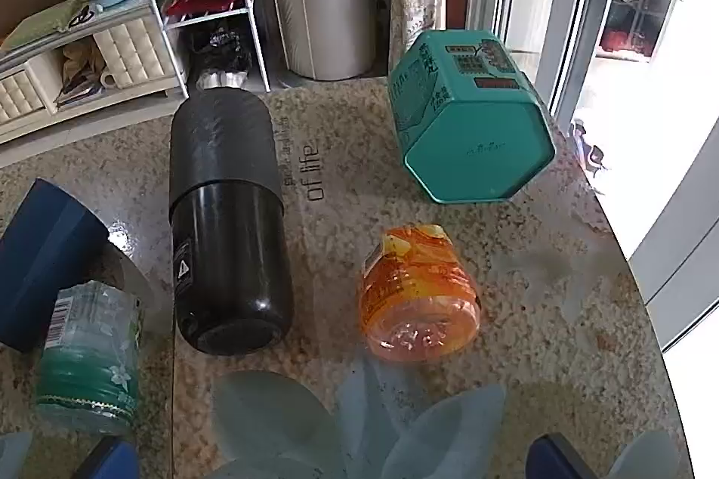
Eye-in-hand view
How about the black bottle @ (227, 212), does it exceed 30 millimeters across? Write 1 for yes and 0 for no. 1
Estimate depth: the black bottle @ (227, 212). Report lengths in mm. Approximately 249 millimeters
The black bottle @ (227, 212) is how far from the blue cup @ (51, 243) (mm)? Approximately 141 millimeters
